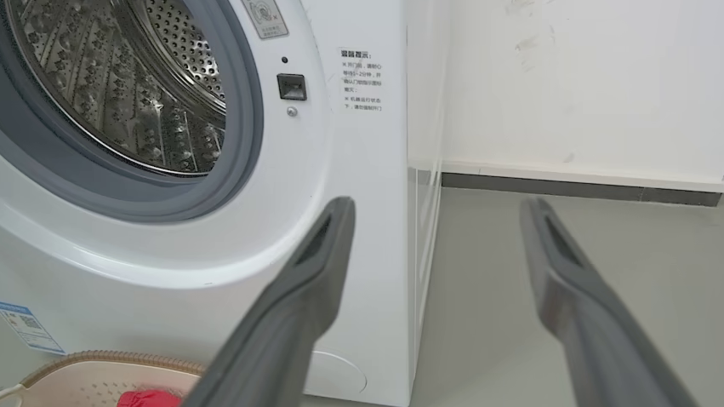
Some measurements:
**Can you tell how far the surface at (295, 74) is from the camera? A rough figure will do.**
~35 cm

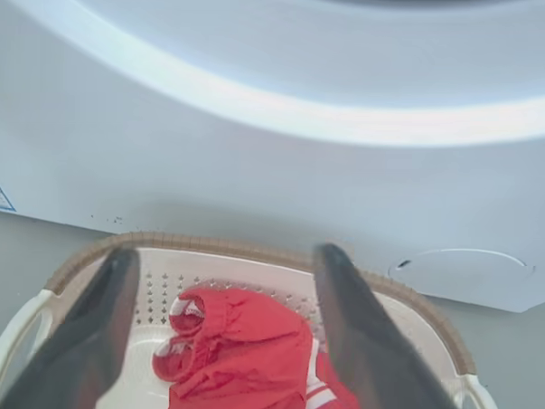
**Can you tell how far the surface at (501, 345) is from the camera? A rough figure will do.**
~50 cm

